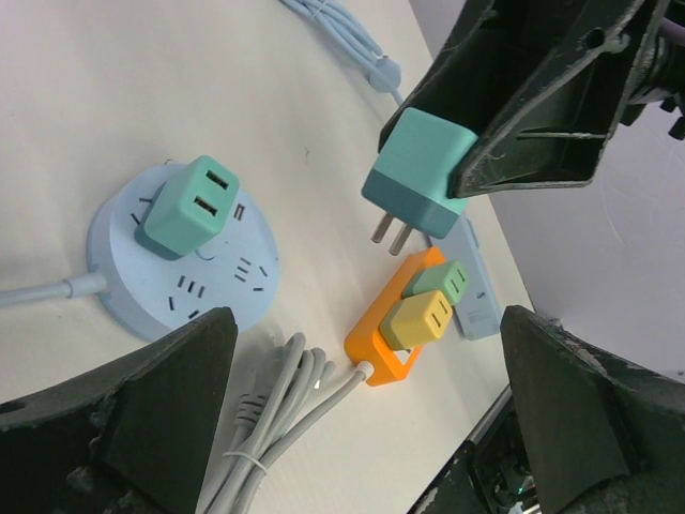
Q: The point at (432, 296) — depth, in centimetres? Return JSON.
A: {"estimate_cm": 35.4}
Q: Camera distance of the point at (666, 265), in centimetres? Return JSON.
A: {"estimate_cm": 64.0}
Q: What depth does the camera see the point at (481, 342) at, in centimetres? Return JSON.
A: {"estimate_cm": 53.6}
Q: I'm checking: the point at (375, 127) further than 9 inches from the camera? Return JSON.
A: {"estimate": true}
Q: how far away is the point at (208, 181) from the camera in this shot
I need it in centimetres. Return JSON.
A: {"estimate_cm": 23.4}
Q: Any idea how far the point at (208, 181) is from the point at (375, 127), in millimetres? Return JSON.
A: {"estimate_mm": 316}
